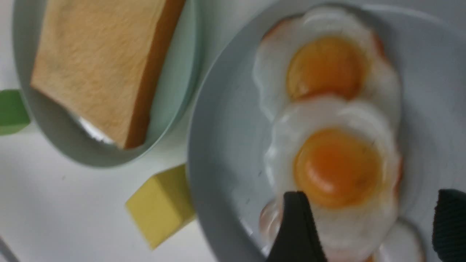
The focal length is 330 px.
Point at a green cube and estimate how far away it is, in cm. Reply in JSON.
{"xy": [11, 110], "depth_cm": 30.7}
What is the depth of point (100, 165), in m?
0.251
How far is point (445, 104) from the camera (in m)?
0.159
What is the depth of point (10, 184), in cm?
34.7
